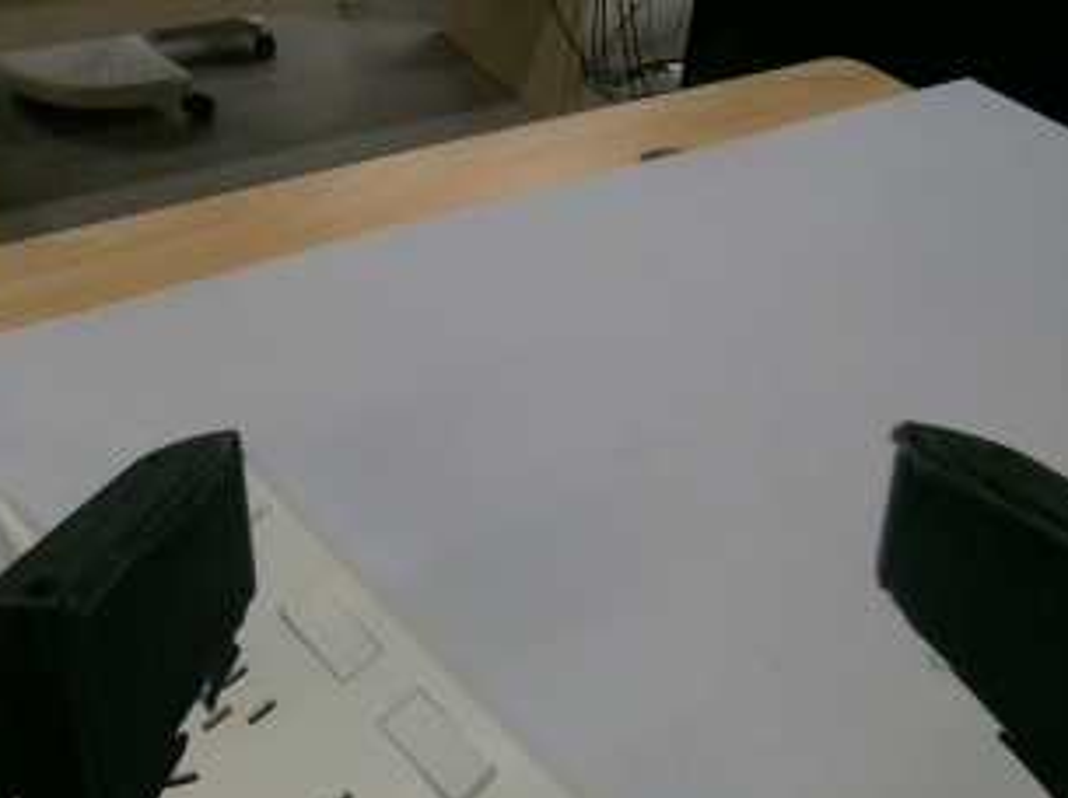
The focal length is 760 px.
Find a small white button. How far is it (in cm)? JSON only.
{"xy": [442, 750], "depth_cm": 18.9}
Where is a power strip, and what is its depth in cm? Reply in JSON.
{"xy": [348, 747], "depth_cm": 18.9}
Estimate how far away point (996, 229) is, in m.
0.411
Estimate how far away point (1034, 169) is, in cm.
45.8
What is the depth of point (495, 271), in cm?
36.1
